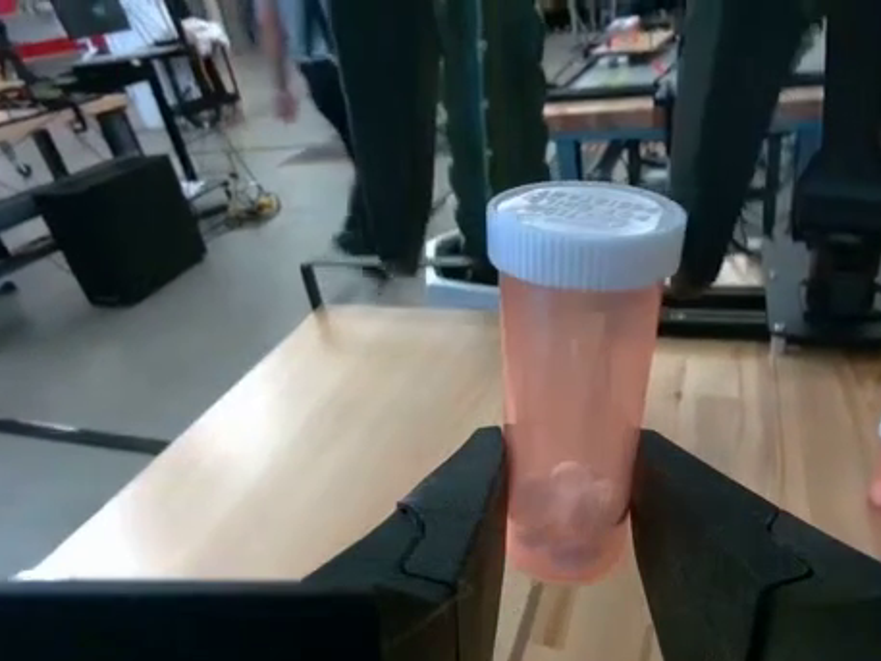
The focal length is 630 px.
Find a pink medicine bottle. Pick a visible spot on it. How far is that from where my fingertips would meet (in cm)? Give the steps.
Where the fingertips would meet: at (578, 461), depth ≈ 11.0 cm
Pink medicine bottle: at (583, 237), depth ≈ 7.7 cm
Ahead = object depth − fingertip depth = 7.7 − 11.0 = -3.3 cm
Right of the fingertips ≈ -0.2 cm
Down from the fingertips ≈ -3.3 cm
Total distance = √(ahead² + right² + down²) = √((-3.3)² + (-0.2)² + (-3.3)²) = 4.7 cm
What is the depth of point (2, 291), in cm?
325.2
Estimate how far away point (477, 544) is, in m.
0.07
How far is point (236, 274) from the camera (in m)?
3.11
